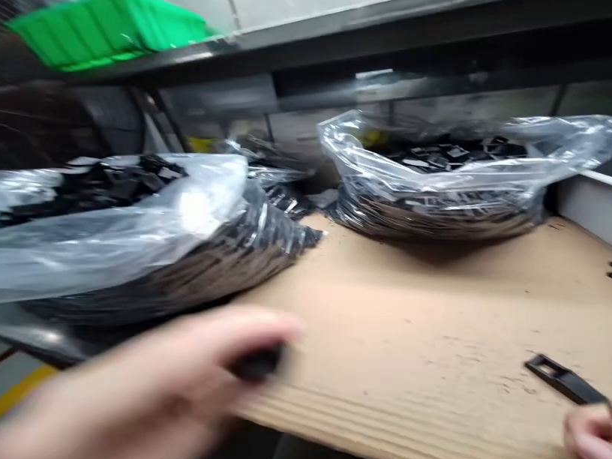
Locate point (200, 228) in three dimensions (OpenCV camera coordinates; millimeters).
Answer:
(-79, -1, 183)

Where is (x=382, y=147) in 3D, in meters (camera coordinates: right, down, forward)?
(0.160, -0.227, 0.479)

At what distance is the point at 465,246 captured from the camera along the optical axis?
1.172ft

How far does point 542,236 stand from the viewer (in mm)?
355

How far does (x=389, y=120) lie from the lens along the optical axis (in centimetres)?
44.6

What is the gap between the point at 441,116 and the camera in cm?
41.6

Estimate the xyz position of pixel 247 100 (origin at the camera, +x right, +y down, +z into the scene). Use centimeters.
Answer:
(-13.9, -41.3, 56.1)

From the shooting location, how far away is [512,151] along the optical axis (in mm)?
320

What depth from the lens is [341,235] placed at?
0.43 m

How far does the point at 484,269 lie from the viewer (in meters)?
0.30

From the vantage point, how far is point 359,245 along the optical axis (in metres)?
0.39

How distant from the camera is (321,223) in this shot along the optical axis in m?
0.48
